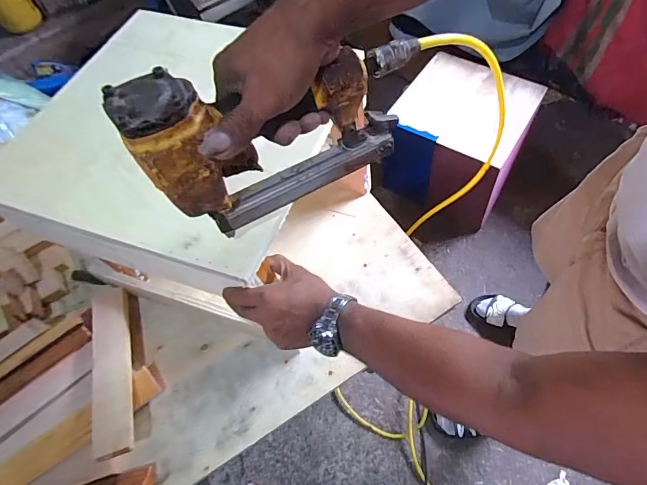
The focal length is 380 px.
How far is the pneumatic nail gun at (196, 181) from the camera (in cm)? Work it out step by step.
Edges: (144, 173), (362, 61)
Actual size ~ 22.1 cm
Size in pixels = sqrt((362 - 144)**2 + (173 - 61)**2) = 245 px
Distance from the camera = focal length * actual size / size in pixels = 380 * 22.1 / 245 = 34.3 cm
